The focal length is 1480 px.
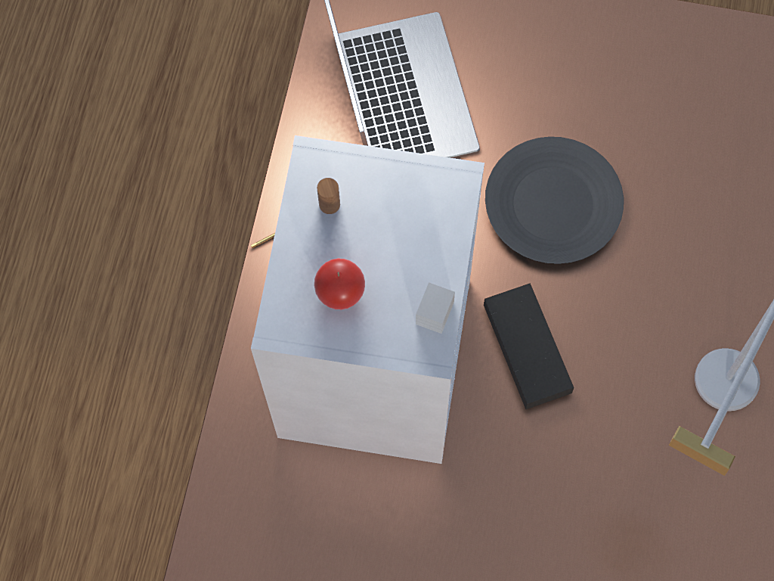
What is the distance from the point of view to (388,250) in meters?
2.132

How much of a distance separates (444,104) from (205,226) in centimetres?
95.7

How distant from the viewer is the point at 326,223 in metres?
2.148

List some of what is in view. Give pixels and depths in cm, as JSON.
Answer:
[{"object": "box", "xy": [528, 346], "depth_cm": 255.3}, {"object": "plate", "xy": [554, 200], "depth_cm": 268.3}]

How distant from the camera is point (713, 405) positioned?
253.7 centimetres

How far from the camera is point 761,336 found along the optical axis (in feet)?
7.353

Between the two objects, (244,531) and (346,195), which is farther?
(244,531)

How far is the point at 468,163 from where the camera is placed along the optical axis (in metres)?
2.179

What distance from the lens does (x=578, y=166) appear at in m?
2.701

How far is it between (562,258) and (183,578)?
0.856 meters

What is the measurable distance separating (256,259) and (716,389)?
0.835m

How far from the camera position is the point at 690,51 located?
9.159ft

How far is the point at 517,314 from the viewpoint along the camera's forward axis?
8.444 feet

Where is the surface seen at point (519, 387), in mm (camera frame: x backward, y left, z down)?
(-2537, -227, 166)

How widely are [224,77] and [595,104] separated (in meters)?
1.207

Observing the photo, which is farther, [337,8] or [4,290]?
[4,290]

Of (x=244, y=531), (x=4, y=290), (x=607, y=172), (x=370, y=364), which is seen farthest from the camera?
(x=4, y=290)

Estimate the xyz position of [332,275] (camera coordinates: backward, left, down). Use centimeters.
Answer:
(-204.9, 7.6, -2.0)
